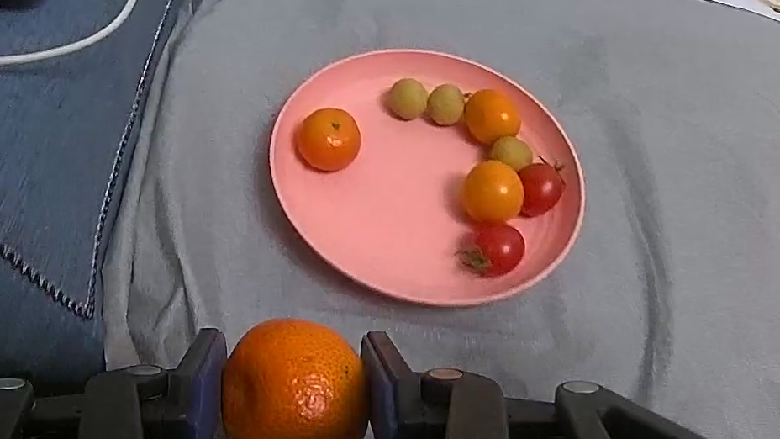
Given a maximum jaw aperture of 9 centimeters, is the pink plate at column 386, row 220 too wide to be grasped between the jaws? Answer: Yep.
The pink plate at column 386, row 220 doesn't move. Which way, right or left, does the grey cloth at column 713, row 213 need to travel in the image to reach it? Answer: left
